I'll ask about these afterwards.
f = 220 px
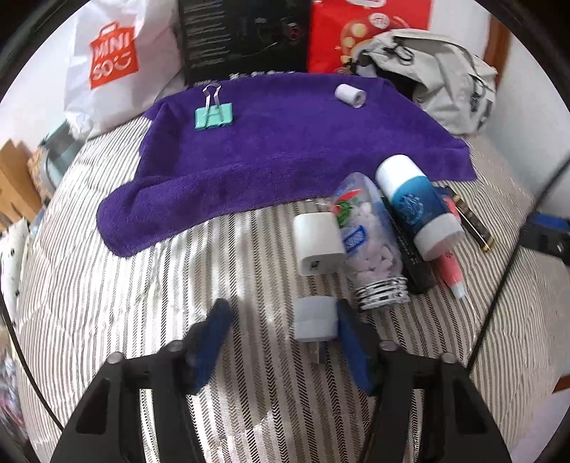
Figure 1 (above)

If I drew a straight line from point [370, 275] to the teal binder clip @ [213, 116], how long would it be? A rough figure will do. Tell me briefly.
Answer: About 0.23 m apart.
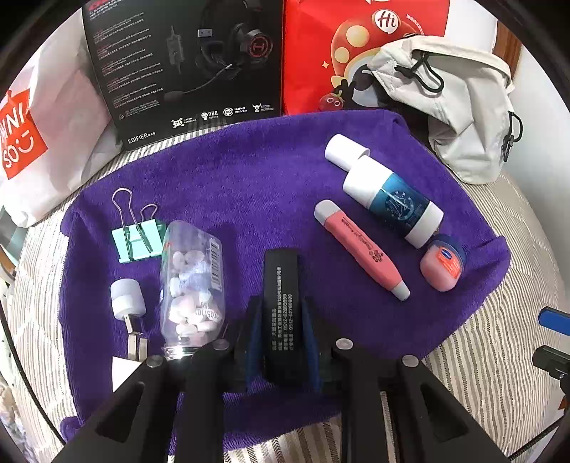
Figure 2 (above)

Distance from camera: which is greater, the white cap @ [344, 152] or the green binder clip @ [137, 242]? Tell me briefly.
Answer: Probably the white cap.
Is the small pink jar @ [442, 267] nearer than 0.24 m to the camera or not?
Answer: Yep.
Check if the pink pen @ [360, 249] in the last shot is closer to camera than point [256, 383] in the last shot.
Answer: Nope.
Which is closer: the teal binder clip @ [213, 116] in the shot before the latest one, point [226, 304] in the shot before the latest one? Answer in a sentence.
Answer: Pretty sure it's point [226, 304] in the shot before the latest one.
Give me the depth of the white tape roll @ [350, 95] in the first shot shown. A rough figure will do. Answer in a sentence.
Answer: Its depth is about 0.23 m.
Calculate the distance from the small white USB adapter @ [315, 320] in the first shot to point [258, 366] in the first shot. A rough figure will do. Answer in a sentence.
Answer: That's roughly 0.04 m.
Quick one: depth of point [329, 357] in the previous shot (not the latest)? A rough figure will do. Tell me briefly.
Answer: Close to 0.11 m.
